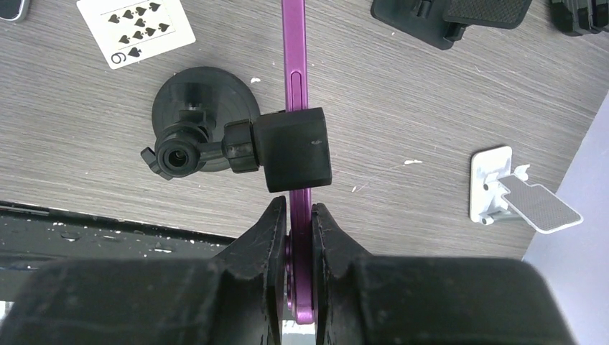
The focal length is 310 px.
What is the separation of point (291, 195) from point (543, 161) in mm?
520

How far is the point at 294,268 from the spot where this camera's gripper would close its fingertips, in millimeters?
37

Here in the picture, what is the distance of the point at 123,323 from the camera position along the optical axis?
0.030 m

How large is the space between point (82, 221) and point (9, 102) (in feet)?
0.439

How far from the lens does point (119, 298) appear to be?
32mm

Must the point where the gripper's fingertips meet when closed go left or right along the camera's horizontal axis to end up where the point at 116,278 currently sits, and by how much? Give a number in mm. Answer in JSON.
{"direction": "left", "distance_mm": 17}

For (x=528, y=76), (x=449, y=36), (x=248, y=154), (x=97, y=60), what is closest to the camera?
(x=248, y=154)

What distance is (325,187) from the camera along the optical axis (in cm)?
40.0

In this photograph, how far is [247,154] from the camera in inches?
5.57

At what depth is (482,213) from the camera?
1.512ft

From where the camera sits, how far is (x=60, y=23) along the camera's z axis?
285mm

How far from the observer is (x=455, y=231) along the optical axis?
476 millimetres

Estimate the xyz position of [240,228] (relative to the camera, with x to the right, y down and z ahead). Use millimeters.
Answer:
(-83, 69, 388)

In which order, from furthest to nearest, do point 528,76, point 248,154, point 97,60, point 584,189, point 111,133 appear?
point 584,189 > point 528,76 > point 111,133 > point 97,60 > point 248,154

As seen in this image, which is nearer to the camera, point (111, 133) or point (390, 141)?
point (111, 133)

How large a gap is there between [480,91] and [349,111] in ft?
0.616

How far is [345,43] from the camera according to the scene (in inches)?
13.90

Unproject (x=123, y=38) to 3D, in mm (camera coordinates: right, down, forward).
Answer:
(-178, -132, 300)

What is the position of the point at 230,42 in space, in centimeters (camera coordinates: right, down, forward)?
(-7.9, -13.8, 32.4)

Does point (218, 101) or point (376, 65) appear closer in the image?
point (218, 101)

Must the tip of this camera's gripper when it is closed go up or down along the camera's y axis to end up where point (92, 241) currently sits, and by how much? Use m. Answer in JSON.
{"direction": "down", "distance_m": 0.059}

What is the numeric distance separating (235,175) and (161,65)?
140 millimetres

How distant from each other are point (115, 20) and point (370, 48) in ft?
0.876

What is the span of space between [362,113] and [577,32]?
290mm

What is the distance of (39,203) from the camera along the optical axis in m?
0.325

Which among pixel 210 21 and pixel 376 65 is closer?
pixel 210 21

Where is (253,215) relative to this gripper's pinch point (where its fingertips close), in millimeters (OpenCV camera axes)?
(-62, 35, 238)
